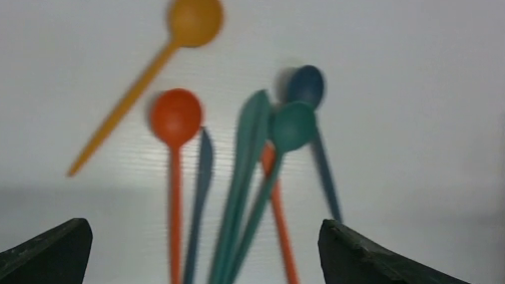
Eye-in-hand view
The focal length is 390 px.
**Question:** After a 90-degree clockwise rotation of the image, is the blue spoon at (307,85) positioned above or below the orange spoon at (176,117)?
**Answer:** below

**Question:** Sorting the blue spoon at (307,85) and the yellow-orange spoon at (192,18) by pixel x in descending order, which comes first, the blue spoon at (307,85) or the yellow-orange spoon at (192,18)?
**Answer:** the blue spoon

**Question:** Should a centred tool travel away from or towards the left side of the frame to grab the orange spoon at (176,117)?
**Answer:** towards

